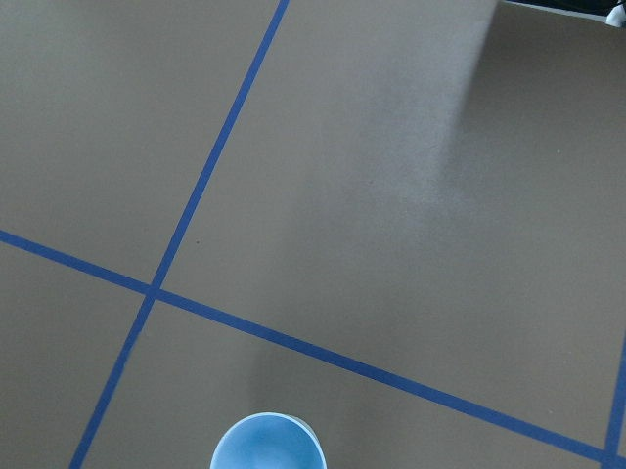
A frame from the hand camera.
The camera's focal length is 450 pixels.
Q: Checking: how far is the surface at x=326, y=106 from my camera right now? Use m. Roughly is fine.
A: About 0.44 m.
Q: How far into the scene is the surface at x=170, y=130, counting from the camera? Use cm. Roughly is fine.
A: About 44 cm.
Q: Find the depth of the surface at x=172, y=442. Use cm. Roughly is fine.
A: About 37 cm.
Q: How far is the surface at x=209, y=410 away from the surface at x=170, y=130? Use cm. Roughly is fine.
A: About 26 cm.
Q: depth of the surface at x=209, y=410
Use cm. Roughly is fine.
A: About 38 cm.
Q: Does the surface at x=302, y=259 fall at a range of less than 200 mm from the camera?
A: Nope.
